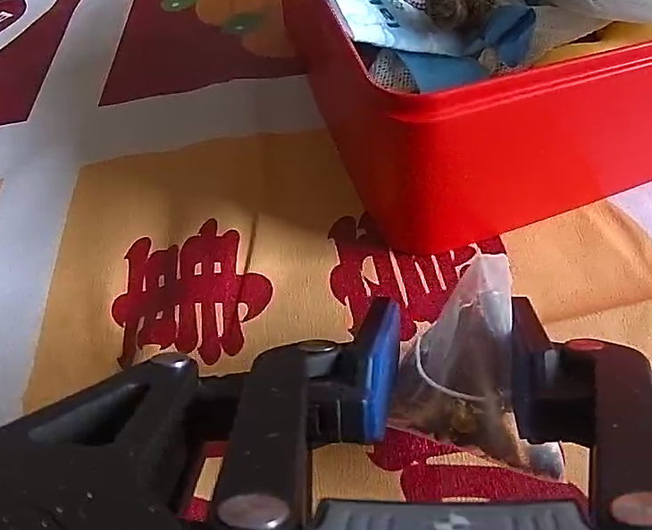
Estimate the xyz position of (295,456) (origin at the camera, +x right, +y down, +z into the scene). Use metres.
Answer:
(-0.004, 0.022, 0.076)

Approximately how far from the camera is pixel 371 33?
0.678 feet

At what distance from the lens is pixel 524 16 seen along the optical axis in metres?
0.21

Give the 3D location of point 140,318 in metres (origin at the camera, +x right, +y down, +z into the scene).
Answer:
(-0.061, 0.019, 0.213)

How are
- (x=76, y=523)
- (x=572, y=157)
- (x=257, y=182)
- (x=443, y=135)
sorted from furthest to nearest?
1. (x=257, y=182)
2. (x=572, y=157)
3. (x=443, y=135)
4. (x=76, y=523)

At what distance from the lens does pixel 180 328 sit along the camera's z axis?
206mm

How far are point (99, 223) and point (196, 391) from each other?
0.17 m

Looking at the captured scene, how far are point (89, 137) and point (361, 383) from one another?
222 millimetres

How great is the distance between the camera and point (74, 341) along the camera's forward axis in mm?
211

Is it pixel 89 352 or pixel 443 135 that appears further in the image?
pixel 89 352

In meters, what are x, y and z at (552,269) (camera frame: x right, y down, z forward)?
(0.071, 0.002, 0.204)

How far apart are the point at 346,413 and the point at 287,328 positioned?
109 mm

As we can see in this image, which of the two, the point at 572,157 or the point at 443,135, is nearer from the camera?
the point at 443,135

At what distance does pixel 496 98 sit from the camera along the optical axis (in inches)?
6.77

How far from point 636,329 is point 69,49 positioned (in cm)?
30.4

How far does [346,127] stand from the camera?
0.22 meters

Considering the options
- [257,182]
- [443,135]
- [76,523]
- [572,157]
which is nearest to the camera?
[76,523]

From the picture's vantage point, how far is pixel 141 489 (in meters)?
0.07

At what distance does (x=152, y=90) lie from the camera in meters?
0.29

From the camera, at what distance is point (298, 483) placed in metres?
0.07

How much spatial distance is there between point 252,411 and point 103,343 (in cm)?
13.9

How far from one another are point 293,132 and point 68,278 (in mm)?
104
